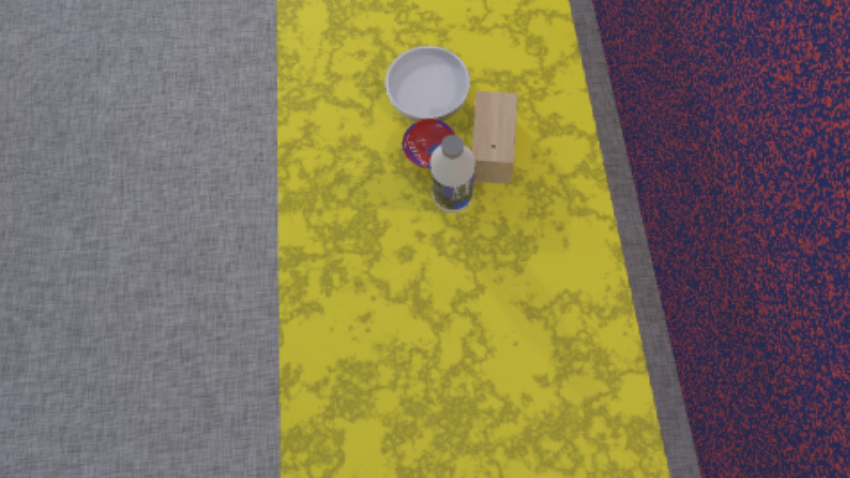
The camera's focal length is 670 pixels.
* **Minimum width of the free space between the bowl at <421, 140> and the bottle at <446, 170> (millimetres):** 10 mm
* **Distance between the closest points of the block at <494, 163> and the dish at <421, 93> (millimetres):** 25 mm
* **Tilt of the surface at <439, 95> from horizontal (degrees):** 0°
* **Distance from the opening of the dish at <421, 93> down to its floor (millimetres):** 20 mm
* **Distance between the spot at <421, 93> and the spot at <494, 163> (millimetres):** 211 mm
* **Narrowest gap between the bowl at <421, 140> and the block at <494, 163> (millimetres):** 25 mm
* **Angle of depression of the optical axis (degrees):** 71°
